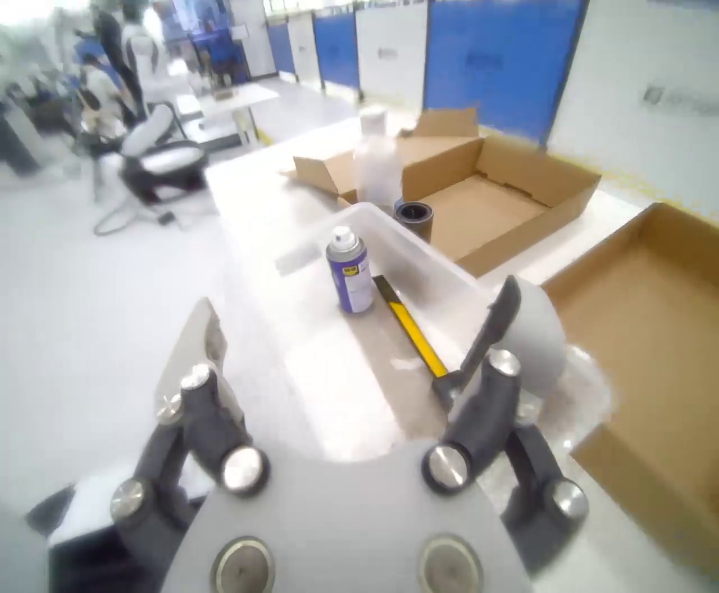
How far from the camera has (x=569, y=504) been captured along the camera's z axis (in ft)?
0.190

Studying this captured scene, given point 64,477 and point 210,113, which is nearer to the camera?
point 64,477

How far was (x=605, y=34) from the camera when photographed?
141.5 cm

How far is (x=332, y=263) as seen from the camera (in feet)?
0.927

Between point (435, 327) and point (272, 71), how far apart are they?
7.104m

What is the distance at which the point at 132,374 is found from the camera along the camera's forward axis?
1.202 metres

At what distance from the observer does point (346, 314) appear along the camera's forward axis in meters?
0.346

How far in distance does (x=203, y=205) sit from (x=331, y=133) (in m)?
1.796

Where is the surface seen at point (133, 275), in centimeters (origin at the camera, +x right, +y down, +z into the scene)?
(-138.8, -7.7, 168.9)

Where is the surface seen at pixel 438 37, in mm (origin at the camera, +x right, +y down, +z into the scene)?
(852, -2399, 2438)

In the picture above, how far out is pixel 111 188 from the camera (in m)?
2.675

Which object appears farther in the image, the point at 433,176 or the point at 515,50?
the point at 515,50

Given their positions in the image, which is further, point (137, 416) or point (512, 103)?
point (512, 103)

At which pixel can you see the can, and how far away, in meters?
(349,274), 0.286 meters

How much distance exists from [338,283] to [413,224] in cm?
12.5

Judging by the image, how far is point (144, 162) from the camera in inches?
84.05

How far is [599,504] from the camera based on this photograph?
0.187m

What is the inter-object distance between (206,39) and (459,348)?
6585 mm
